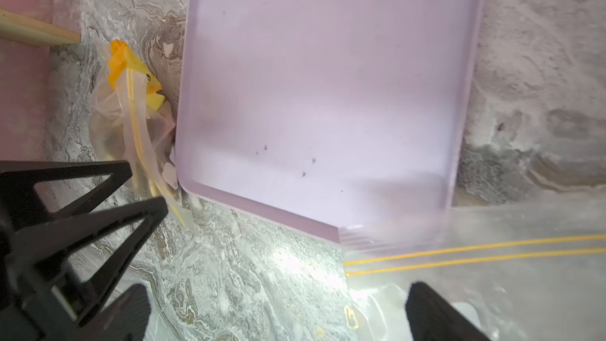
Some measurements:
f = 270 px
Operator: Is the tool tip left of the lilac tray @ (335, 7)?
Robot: Yes
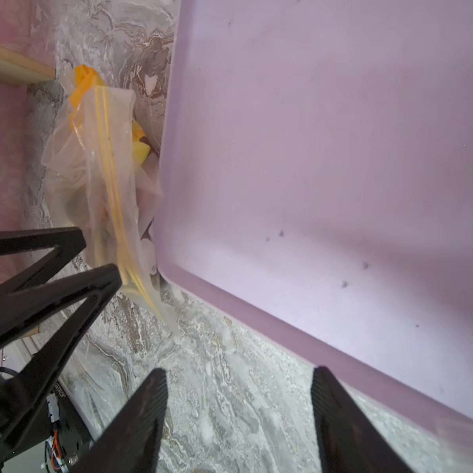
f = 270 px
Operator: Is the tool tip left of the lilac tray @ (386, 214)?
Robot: Yes
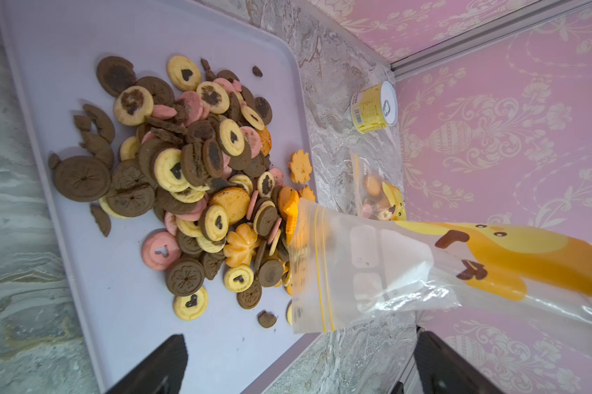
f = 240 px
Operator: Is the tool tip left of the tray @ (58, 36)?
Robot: No
